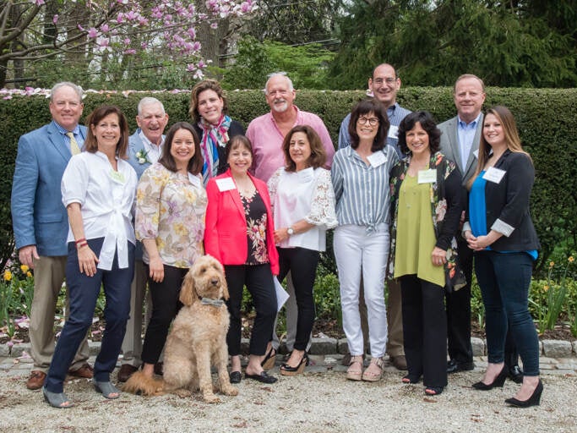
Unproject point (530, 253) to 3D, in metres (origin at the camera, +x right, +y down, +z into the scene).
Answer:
(1.67, 0.25, 4.51)

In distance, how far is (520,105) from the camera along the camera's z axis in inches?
269

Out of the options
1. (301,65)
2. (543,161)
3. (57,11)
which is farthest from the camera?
(301,65)

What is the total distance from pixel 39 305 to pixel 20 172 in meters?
1.03

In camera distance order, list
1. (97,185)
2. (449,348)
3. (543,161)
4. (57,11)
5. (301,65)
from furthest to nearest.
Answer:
(301,65) > (57,11) > (543,161) > (449,348) > (97,185)

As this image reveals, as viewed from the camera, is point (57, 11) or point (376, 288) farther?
point (57, 11)

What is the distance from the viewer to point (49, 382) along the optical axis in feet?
14.8

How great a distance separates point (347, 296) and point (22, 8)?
9.73 m

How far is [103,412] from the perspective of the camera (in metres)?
4.35

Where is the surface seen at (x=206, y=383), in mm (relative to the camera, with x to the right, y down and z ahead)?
(-585, 1191, 4608)

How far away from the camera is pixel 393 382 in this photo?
16.5 feet

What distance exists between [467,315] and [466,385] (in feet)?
1.86

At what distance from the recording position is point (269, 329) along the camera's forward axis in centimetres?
508

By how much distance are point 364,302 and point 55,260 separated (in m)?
2.51

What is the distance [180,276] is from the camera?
475cm

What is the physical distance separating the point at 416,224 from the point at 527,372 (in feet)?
4.20

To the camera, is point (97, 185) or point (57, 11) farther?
point (57, 11)

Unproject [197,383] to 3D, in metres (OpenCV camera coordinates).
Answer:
(-0.68, 1.25, 4.82)

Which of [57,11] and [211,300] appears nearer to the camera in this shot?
[211,300]

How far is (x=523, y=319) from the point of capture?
14.9 feet

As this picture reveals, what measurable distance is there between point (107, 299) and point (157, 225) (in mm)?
641

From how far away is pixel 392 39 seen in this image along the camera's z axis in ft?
41.3

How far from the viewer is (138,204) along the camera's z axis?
460 cm
